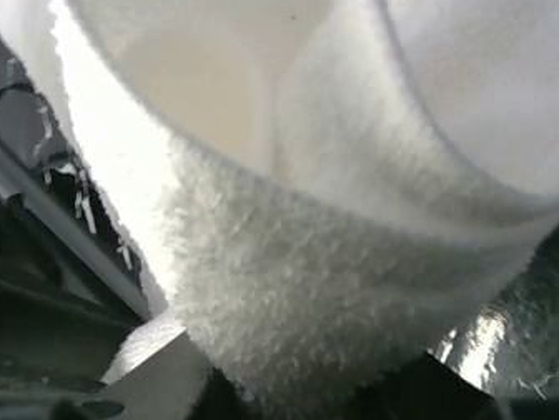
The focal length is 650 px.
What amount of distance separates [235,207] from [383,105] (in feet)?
0.10

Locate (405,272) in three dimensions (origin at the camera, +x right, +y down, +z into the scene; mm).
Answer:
(16, 8, 81)

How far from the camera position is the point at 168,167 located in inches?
3.07

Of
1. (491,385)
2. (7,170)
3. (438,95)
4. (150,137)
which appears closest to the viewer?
(150,137)

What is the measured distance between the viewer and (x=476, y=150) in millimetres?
95

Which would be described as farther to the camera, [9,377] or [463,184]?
[9,377]

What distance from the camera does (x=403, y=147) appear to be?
0.09 m

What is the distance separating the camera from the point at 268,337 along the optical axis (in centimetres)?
8.7

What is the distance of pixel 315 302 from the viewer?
3.24 inches

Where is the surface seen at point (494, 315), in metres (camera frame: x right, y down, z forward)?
(0.052, 0.026, 0.156)

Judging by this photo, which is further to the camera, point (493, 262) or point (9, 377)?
point (9, 377)

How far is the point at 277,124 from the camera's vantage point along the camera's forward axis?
0.354ft

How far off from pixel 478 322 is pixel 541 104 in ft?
0.26

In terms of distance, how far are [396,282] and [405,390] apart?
0.01 m

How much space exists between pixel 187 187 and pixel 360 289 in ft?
0.08

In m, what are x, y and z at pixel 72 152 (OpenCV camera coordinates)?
(-0.100, -0.028, 0.317)

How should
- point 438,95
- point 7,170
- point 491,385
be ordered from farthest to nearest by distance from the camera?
point 7,170, point 491,385, point 438,95

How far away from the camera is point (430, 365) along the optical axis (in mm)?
91

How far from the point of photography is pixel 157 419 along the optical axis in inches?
2.77

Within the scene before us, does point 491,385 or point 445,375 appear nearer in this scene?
point 445,375

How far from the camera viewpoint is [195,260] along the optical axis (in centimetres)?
8.4

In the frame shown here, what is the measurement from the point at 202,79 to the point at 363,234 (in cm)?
4.3

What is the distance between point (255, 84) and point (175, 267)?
37mm
